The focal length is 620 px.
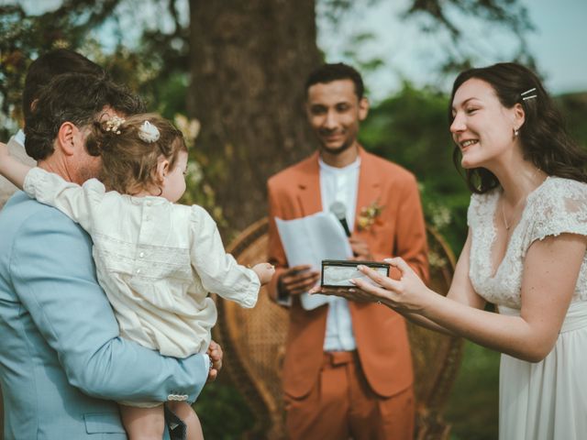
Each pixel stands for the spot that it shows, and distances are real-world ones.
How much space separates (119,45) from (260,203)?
5.86 feet

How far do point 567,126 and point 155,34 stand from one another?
4278mm

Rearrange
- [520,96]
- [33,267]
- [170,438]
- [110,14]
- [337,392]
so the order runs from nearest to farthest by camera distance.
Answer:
[33,267], [170,438], [520,96], [337,392], [110,14]

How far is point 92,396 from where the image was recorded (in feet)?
6.47

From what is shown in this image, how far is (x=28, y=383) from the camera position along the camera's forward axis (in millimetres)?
1944

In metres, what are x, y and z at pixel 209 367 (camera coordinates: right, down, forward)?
(-0.29, 0.51, 2.15)

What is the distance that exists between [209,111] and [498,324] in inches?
151

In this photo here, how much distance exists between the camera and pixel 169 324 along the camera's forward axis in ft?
6.68

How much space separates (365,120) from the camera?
7.09 metres

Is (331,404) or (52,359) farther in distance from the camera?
(331,404)

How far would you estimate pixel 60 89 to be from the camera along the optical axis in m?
2.09

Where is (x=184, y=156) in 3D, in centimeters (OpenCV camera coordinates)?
(-39, -23, 222)

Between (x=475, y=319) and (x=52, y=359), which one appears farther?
(x=475, y=319)

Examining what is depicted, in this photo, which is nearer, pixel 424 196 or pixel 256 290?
pixel 256 290

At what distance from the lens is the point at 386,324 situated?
3.53 meters

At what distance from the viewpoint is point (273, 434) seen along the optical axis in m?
4.34

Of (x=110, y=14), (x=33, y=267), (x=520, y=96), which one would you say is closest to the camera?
(x=33, y=267)

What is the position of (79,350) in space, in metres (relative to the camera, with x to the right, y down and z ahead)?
(-0.62, 0.38, 1.81)

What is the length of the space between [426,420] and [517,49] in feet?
11.0

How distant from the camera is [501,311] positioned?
9.08 ft

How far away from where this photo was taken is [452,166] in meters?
6.57

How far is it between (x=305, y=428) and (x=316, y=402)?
17 centimetres

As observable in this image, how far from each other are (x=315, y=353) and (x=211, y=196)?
64.7 inches
